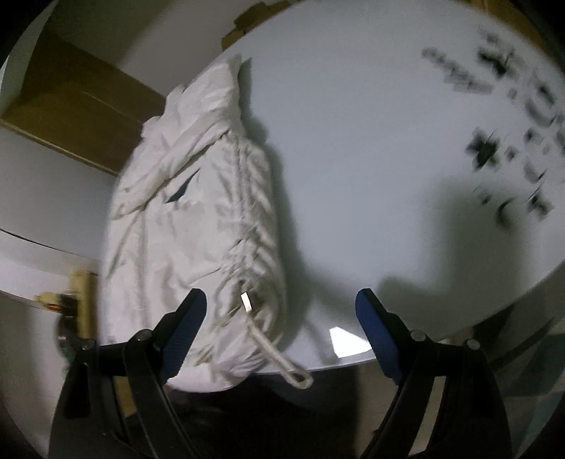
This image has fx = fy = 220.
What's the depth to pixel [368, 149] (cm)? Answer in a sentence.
The distance from the camera to pixel [368, 149] is 17.1 cm.
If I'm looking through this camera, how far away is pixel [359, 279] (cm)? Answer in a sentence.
Pixel [359, 279] lies at roughly 15.2 cm from the camera.
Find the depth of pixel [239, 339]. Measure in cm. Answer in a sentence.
From where the picture was taken, pixel [239, 339] is about 14.9 cm away.
